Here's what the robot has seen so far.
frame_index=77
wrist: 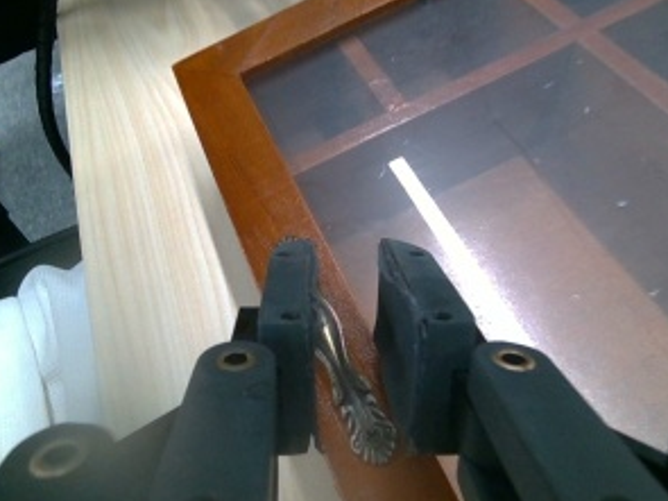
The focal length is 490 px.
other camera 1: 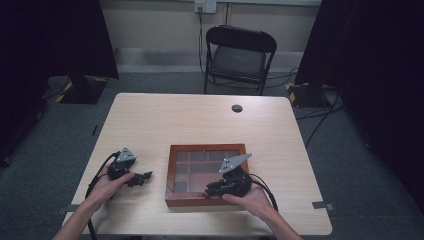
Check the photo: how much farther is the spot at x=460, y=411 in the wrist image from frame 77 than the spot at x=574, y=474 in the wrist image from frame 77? 2.7 centimetres
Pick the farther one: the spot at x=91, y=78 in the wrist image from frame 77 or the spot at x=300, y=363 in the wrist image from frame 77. The spot at x=91, y=78 in the wrist image from frame 77
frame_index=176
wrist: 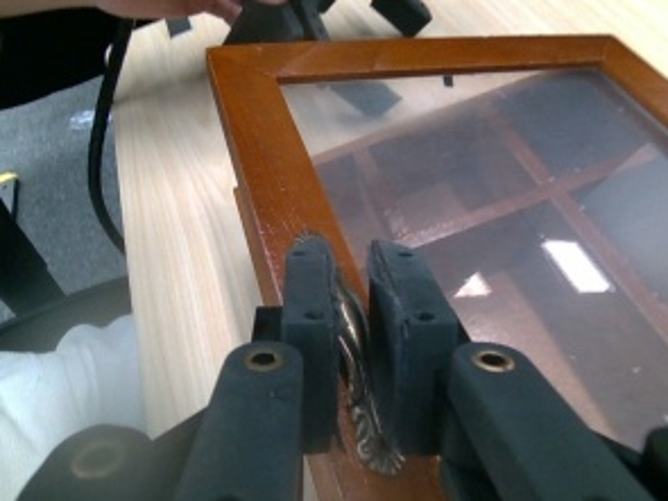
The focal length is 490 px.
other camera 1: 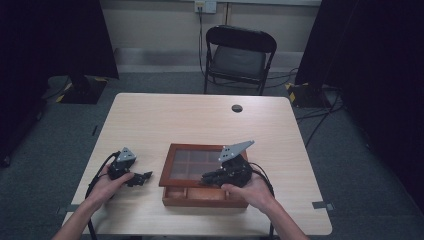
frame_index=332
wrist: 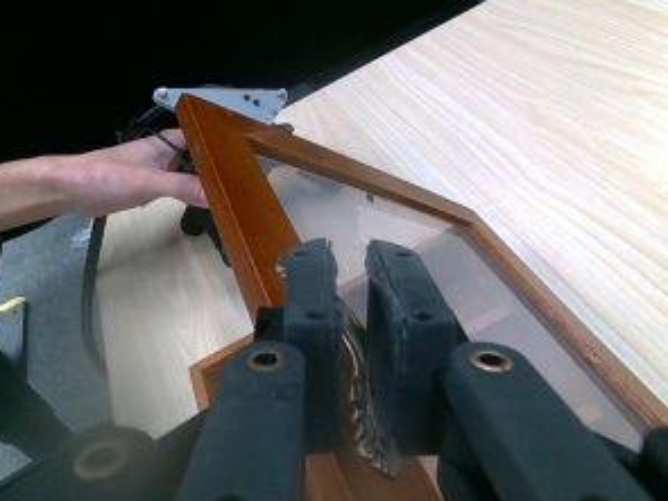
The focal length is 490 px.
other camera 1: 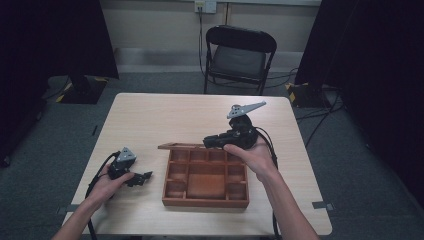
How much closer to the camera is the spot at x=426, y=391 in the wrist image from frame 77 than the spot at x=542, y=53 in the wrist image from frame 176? 19.2 centimetres
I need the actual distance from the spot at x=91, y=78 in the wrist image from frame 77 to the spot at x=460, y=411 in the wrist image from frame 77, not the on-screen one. 30.8 centimetres
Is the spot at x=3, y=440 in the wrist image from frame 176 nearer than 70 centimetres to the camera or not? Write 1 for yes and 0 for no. 1
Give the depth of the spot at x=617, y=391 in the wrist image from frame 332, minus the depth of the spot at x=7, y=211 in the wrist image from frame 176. -17.4 centimetres
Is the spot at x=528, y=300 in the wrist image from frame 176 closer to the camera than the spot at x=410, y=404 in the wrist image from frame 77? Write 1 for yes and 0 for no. 0
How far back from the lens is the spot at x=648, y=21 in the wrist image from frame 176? 33.5 centimetres
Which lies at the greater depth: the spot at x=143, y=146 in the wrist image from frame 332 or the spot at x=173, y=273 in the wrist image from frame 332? The spot at x=173, y=273 in the wrist image from frame 332
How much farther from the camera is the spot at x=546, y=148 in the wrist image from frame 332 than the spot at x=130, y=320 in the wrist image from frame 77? 20.2 centimetres
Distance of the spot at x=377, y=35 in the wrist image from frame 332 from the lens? 75.9 centimetres
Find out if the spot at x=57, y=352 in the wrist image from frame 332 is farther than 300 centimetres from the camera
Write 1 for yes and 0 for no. 0
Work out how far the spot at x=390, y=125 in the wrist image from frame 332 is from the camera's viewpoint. 48.3 centimetres
